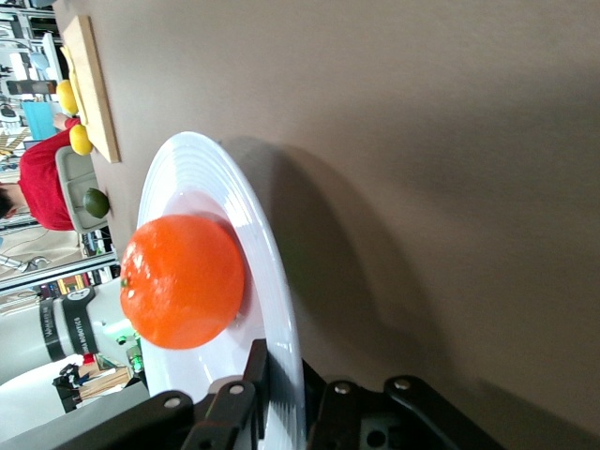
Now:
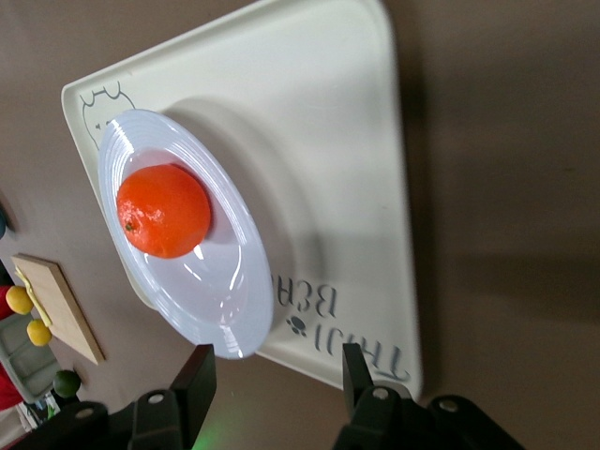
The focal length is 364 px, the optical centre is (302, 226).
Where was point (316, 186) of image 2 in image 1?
out of view
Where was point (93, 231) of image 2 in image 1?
out of view
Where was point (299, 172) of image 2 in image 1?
out of view
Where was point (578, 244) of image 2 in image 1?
out of view
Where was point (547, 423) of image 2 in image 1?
out of view
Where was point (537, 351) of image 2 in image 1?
out of view
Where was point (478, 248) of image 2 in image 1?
out of view
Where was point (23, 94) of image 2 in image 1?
out of view
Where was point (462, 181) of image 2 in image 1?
out of view
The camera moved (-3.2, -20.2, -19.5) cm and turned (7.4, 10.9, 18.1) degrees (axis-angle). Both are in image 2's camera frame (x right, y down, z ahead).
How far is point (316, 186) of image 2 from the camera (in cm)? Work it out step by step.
Same point in image 1: out of view, so can't triangulate
Depth by eye ≈ 23.0 cm
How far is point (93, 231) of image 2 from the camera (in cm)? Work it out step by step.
Same point in image 1: out of view, so can't triangulate
Depth by eye ≈ 51.9 cm
